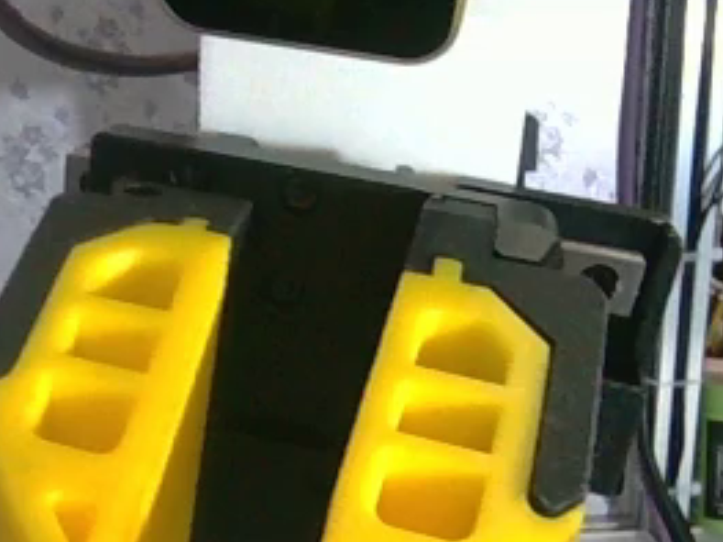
does the spot at 15,326 exceed 2 inches in distance from the camera
Answer:
Yes
dist the spot at 625,334 to the spot at 15,326 in inches?
Answer:
3.8 inches
How far does the camera sit from the spot at 70,28 in inches?
Answer:
27.7 inches
What's the depth of the spot at 625,334 in this frame in inches?
Answer:
6.9 inches
Compare the spot at 45,166 with the spot at 185,279: which one is closer to the camera?
Answer:
The spot at 185,279
Could you work out the distance between the spot at 185,279 and the spot at 45,166 in inches?
Answer:
24.4 inches
What is the depth value of the spot at 64,276 in inches?
Answer:
5.3 inches
